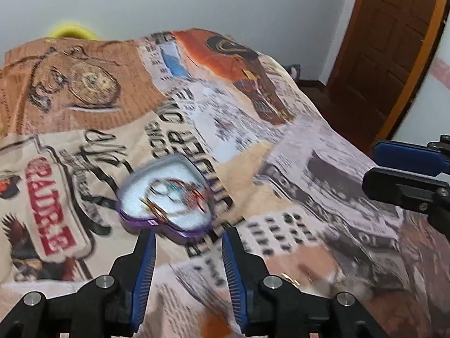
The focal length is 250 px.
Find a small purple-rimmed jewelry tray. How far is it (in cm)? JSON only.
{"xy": [168, 196], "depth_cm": 25.6}
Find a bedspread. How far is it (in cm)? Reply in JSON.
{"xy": [85, 112], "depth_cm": 44.9}
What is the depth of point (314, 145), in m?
0.36
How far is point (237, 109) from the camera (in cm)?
44.2
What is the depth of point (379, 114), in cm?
145.7
